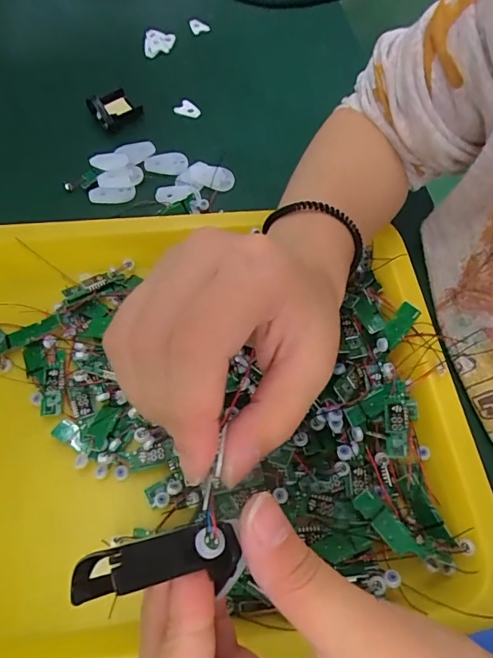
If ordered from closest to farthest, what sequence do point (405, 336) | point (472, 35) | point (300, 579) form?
point (300, 579)
point (472, 35)
point (405, 336)

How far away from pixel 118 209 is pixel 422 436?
274mm

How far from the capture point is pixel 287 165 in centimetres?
55.9

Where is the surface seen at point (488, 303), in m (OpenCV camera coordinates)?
(0.137, -0.015, 0.260)

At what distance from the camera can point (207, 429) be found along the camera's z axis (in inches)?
5.06

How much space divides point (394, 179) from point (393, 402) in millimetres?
137

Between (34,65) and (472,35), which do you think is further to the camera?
(34,65)

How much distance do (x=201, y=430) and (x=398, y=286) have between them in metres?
0.217

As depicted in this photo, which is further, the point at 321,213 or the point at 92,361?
the point at 92,361

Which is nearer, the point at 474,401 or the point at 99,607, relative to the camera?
the point at 99,607

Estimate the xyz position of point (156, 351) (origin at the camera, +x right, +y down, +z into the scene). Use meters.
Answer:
(-0.026, 0.006, 0.131)

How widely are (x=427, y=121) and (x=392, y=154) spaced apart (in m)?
0.027

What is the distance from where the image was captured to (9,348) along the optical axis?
0.290 metres

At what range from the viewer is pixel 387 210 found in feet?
0.960

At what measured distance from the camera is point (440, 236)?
0.317m

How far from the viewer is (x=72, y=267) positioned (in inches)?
12.80

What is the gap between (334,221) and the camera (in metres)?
0.232

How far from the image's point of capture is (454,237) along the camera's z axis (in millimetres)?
302

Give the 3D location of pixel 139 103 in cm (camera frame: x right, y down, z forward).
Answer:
(-9.6, -20.2, 41.1)

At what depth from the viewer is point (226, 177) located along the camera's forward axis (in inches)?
14.89

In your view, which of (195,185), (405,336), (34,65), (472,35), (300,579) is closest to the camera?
(300,579)

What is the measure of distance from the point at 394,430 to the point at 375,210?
136mm

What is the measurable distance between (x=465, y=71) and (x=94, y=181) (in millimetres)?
275
